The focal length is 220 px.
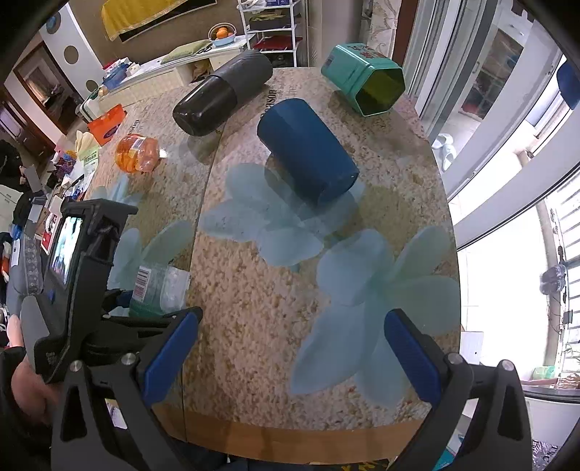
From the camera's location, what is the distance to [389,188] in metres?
0.254

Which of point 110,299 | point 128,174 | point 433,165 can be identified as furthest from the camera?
point 128,174

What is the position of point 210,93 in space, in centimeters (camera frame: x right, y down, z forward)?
(-12.1, -22.6, 25.5)

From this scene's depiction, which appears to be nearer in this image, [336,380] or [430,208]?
[336,380]

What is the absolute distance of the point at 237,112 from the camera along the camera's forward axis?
12.41 inches

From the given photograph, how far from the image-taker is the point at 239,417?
18.7 cm

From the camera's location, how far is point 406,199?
249mm

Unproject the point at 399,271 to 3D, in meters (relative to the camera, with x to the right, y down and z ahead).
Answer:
(0.117, 0.027, 0.224)

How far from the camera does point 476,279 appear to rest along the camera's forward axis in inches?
35.01

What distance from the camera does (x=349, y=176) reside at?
208 mm

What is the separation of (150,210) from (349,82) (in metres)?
0.334

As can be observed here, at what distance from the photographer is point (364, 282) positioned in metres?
0.224

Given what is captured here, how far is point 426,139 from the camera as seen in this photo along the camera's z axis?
27.8cm

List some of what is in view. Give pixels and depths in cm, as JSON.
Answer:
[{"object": "orange plastic cup", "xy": [136, 152], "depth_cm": 24.4}, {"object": "teal tin", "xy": [365, 76], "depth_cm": 21.4}, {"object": "table", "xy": [254, 308], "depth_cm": 22.4}, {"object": "black cup", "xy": [221, 91], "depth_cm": 26.1}, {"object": "dark blue cup", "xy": [307, 149], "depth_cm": 20.7}]

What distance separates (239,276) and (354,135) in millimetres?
246

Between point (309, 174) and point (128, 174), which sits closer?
point (309, 174)

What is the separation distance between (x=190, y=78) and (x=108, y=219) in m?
2.029

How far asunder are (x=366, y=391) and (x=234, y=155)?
33.4 cm
